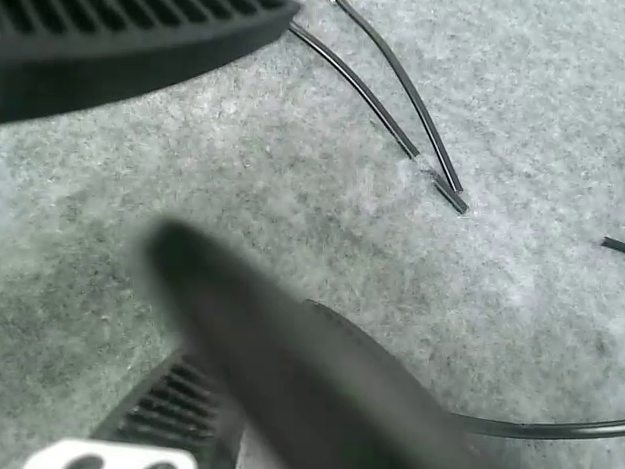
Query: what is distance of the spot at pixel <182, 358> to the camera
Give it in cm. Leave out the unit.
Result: 9.7
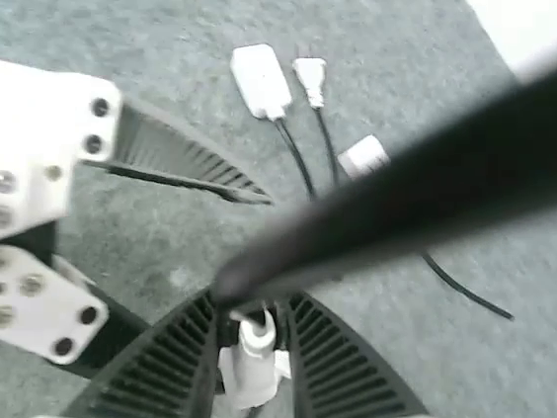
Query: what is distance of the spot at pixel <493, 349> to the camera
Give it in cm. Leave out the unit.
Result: 35.8
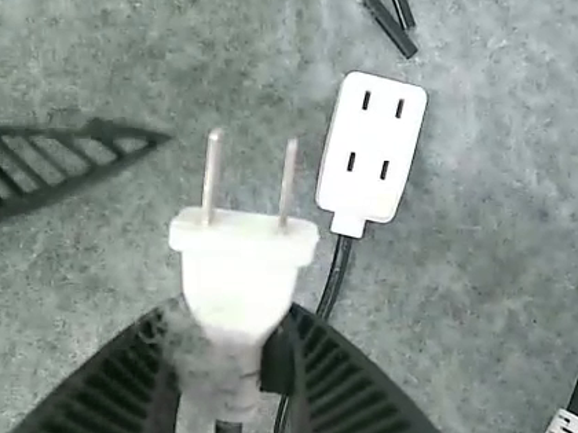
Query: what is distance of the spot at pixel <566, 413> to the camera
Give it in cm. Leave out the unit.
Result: 23.8
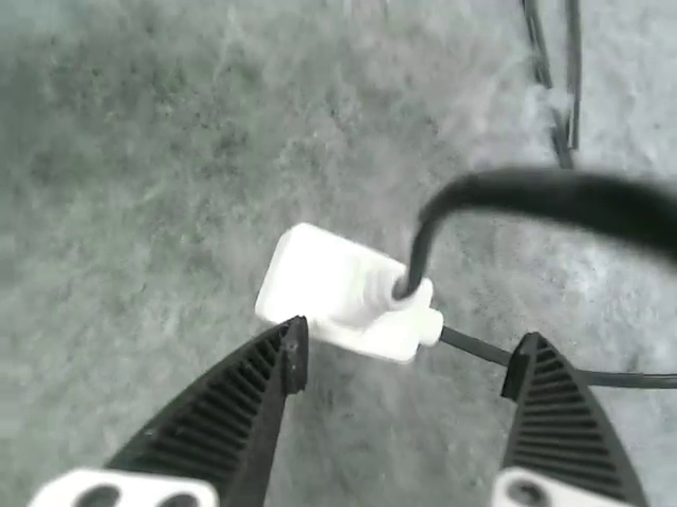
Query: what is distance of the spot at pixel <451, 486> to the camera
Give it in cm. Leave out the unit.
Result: 16.6
